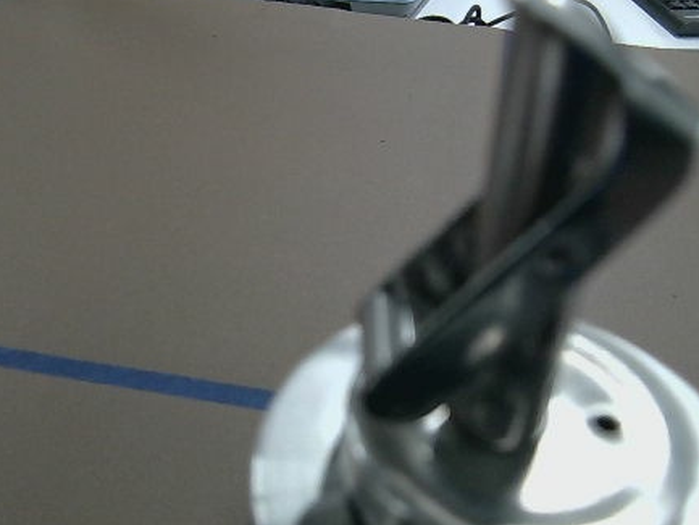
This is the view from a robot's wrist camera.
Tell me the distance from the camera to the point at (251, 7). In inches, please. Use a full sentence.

The camera is separated from the point at (251, 7) by 23.5 inches.

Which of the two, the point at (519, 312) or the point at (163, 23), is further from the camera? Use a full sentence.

Between the point at (519, 312) and the point at (163, 23), the greater distance from the camera belongs to the point at (163, 23).

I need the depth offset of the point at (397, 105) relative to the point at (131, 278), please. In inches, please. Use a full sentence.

From the viewpoint, the point at (397, 105) is farther than the point at (131, 278) by approximately 5.7 inches.

